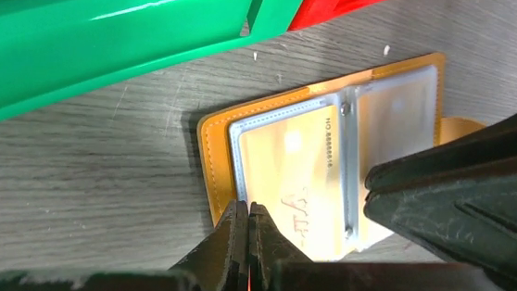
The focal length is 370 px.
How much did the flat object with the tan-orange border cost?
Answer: The photo doesn't show its price, so I can't tell.
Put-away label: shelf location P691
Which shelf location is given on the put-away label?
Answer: The label gives shelf location P691.
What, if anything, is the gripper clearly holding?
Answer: Nothing that can be clearly seen
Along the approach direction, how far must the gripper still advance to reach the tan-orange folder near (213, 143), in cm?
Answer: 1.9 centimeters more.
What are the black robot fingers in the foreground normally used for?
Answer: Gripping and picking up objects
